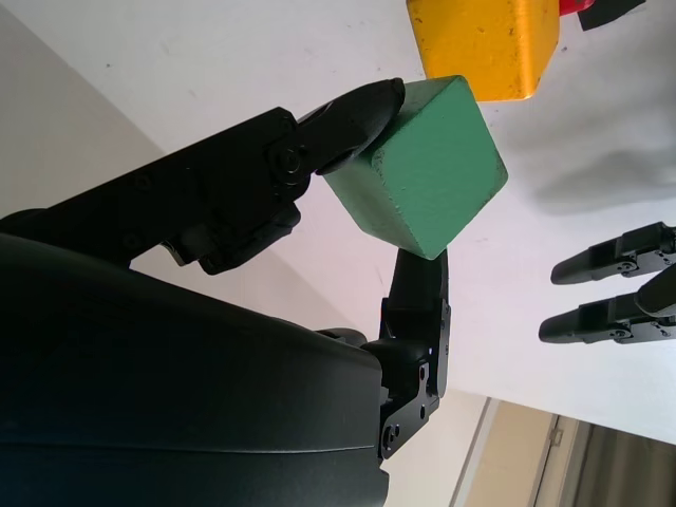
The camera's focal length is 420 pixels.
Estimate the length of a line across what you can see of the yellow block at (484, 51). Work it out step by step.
True size ≈ 5.8 cm
Edges: (418, 51), (554, 51)
Size in the image = 554 − 418 = 136 px
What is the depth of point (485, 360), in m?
0.631
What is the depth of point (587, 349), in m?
0.474
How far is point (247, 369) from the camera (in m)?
0.066
